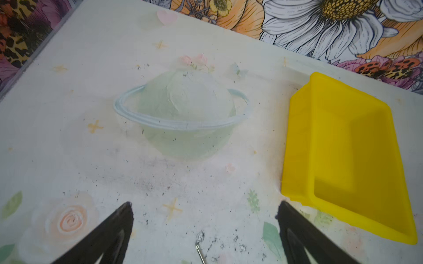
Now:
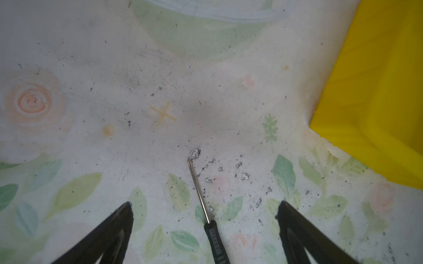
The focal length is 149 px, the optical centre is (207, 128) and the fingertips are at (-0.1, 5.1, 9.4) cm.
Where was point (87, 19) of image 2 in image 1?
[114, 148]
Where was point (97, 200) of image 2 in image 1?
out of view
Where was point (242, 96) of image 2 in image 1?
[228, 180]
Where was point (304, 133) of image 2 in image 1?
[279, 199]
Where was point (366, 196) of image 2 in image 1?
[340, 242]
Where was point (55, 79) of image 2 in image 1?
[90, 197]
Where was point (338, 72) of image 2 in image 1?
[289, 150]
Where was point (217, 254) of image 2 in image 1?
out of view
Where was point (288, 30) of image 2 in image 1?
[249, 126]
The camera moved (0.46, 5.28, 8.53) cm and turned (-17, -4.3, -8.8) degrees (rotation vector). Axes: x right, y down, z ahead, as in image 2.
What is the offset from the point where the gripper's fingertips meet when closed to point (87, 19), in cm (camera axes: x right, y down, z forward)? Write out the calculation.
Match in image 1: (114, 148)
Lens distortion: small, but non-square pixels can throw off triangulation
Estimated depth ≈ 17.7 cm
Right of the camera ≈ -14.4 cm
Down from the camera ≈ -12.1 cm
Offset = (right, down, depth) − fingertips = (-14.4, -12.1, 17.7) − (-0.1, 5.1, 9.4) = (-14.3, -17.2, 8.3) cm
Would the fingertips close on that exact spot? no
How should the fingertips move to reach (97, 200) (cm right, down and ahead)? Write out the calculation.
Match in image 1: out of view, so can't triangulate
Estimated depth ≈ 16.5 cm
Right of the camera ≈ -12.2 cm
Down from the camera ≈ 7.5 cm
Offset = (right, down, depth) − fingertips = (-12.2, 7.5, 16.5) − (-0.1, 5.1, 9.4) = (-12.1, 2.4, 7.1) cm
Would the fingertips close on that exact spot? no
